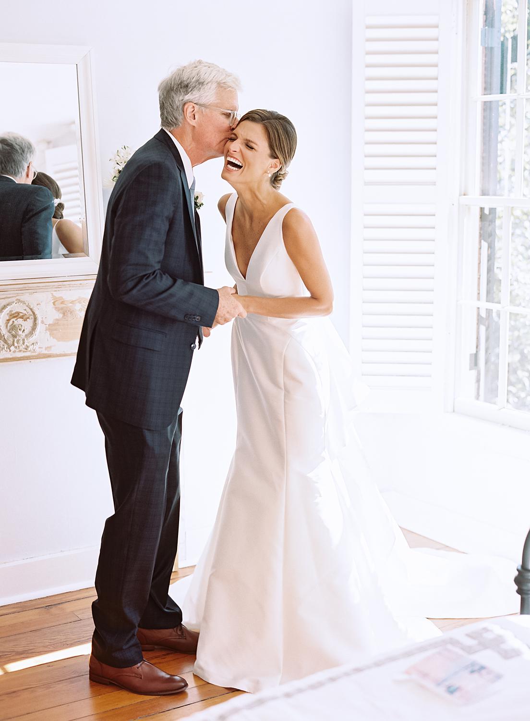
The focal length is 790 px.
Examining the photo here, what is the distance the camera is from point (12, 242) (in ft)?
9.75

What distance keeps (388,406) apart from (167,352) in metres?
1.60

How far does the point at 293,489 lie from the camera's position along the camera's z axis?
2.55 metres

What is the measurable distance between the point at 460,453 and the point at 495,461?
0.20 meters

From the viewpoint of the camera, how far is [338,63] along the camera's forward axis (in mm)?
3598

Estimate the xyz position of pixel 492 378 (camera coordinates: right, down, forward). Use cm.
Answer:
(102, 8, 355)

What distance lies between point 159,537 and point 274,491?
0.40 metres

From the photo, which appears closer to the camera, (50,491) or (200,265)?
(200,265)

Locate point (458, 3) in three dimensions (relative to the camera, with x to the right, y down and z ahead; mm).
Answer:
(832, -1537, 3404)

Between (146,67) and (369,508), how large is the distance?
6.30ft

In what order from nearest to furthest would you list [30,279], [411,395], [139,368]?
[139,368], [30,279], [411,395]

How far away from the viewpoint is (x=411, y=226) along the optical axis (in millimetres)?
3578

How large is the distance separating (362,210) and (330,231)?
21 centimetres

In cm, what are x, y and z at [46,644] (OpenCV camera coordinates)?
(-77, 101, 281)

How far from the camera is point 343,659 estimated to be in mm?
2465

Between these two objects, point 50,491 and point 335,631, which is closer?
point 335,631

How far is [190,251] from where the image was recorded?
2426 millimetres

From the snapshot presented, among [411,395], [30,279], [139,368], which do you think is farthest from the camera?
[411,395]

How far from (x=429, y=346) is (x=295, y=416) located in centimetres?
129

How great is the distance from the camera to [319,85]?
357cm

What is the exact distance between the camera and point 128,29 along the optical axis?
3111 millimetres

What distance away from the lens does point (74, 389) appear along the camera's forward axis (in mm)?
3188

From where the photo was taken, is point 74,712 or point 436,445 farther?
point 436,445
